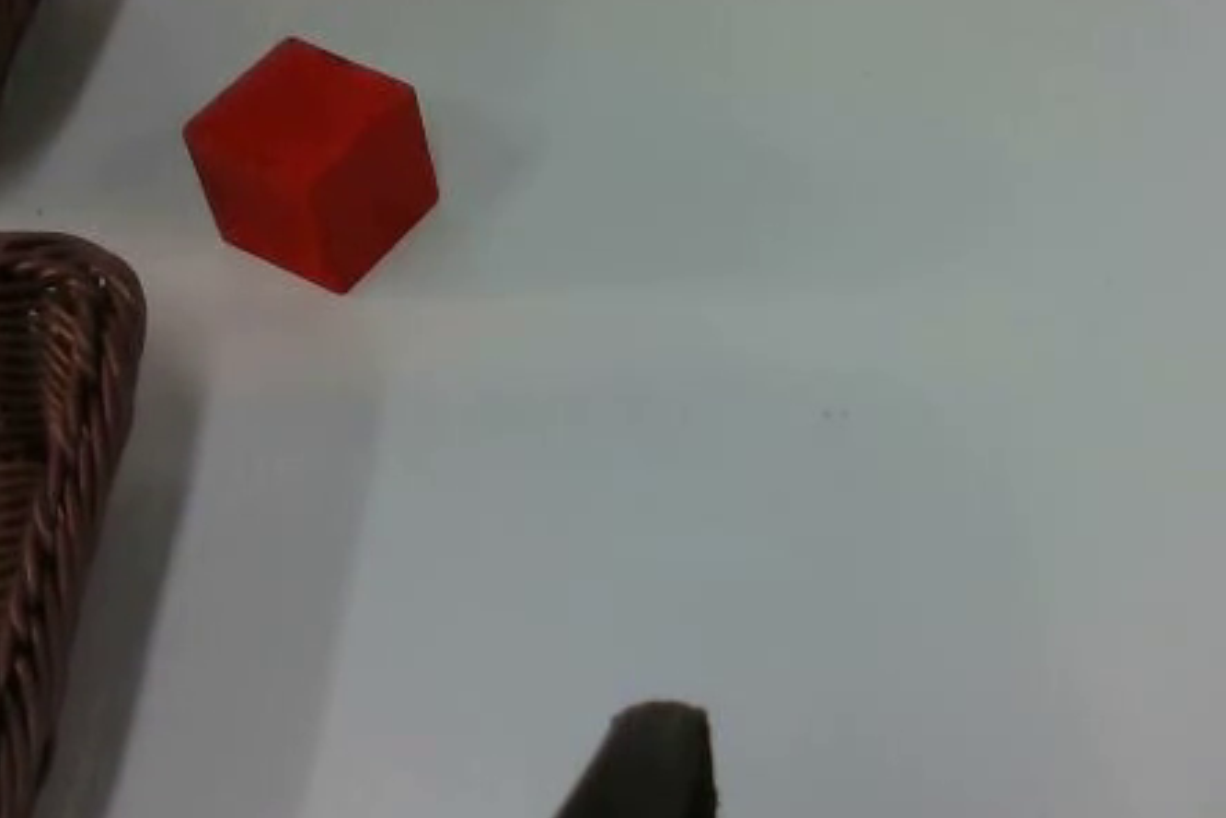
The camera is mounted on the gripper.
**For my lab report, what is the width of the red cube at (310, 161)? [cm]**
roughly 7.7 cm

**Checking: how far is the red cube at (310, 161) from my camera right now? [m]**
roughly 0.494 m

